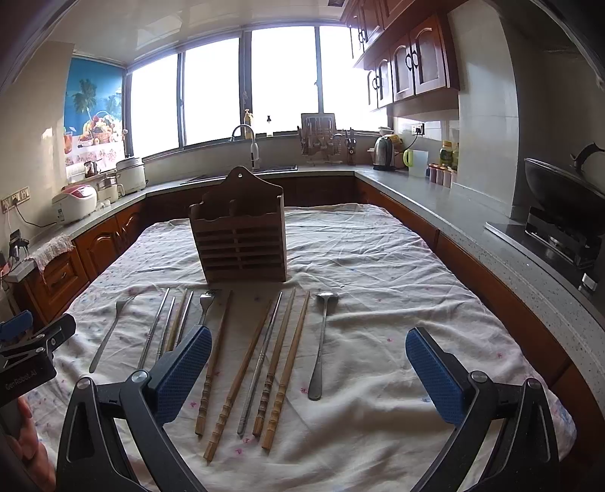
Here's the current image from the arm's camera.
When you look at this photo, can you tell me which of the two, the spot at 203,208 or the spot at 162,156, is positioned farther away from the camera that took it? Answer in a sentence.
The spot at 162,156 is farther.
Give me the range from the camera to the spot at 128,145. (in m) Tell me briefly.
Maybe 1.67 m.
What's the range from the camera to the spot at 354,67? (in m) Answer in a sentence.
It's roughly 1.43 m from the lens.
